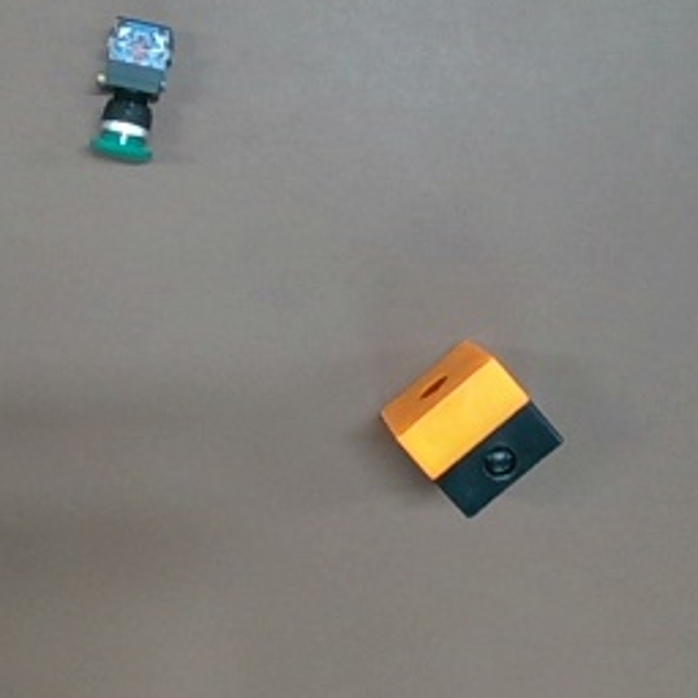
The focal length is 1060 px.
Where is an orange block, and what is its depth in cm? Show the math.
Pixel: (448, 410)
Edges: (404, 448), (502, 366)
Size in pixels = sqrt((502 - 404)^2 + (448 - 366)^2) = 128 px
True size ≈ 7.1 cm
Depth = focal length * true size / size in pixels = 1060 * 7.1 / 128 = 58.8 cm
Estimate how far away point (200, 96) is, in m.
0.64
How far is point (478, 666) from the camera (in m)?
0.70
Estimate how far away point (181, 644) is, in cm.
70.0
